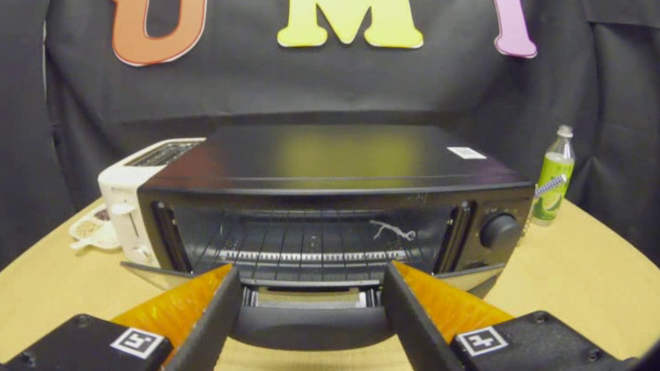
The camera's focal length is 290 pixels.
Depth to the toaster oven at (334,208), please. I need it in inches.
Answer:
Estimated at 7.5 inches.
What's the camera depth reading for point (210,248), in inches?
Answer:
About 11.5 inches from the camera.
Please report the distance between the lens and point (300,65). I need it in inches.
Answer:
Around 21.5 inches.
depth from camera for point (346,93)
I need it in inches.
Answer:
It's 22.3 inches away.
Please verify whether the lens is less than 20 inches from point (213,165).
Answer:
Yes
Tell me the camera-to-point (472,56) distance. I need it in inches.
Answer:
Approximately 22.0 inches.
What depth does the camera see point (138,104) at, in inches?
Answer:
Depth: 21.0 inches.
